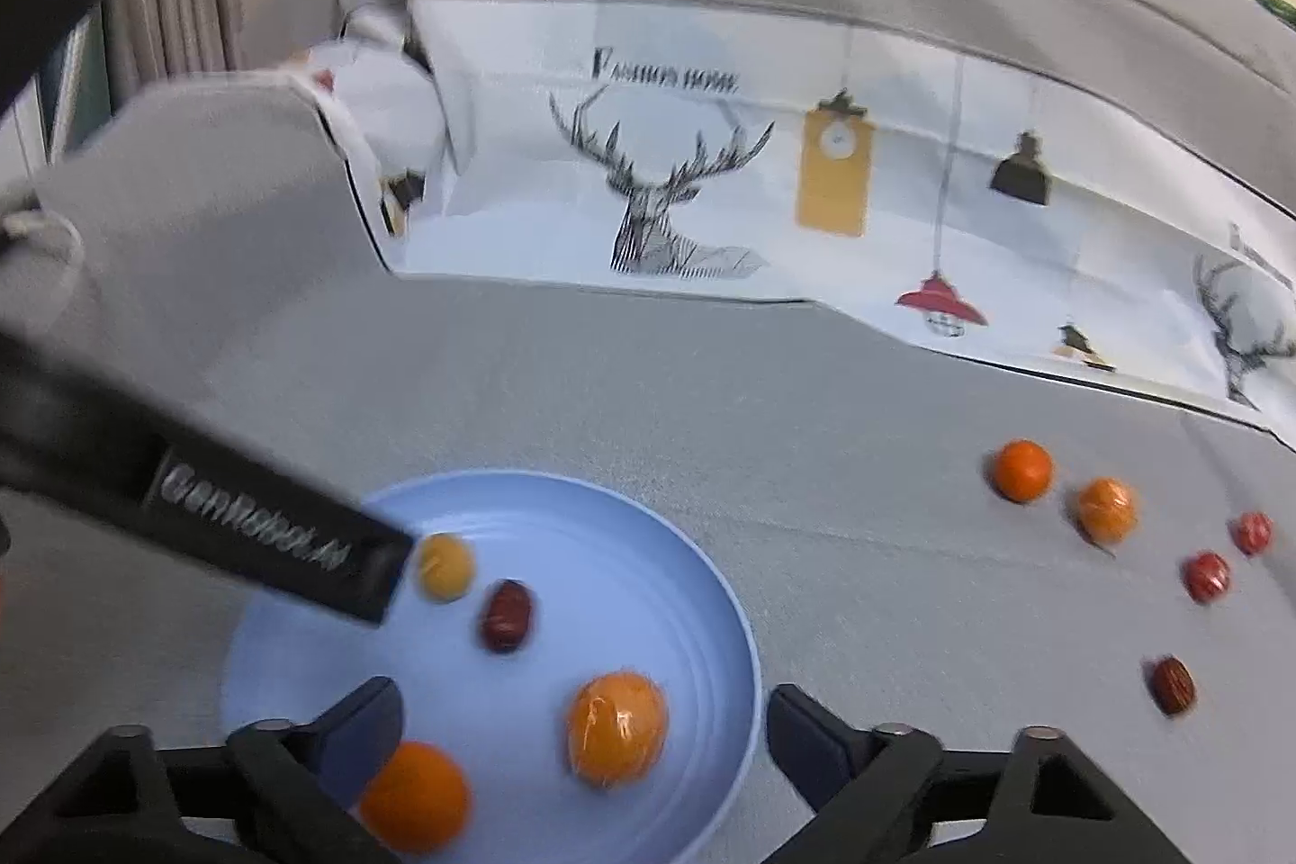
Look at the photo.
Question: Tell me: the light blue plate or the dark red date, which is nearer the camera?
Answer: the dark red date

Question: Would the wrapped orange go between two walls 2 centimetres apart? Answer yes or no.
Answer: no

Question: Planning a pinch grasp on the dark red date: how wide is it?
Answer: 2.1 centimetres

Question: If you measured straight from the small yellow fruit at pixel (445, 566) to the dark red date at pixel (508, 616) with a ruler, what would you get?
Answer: 3.6 centimetres

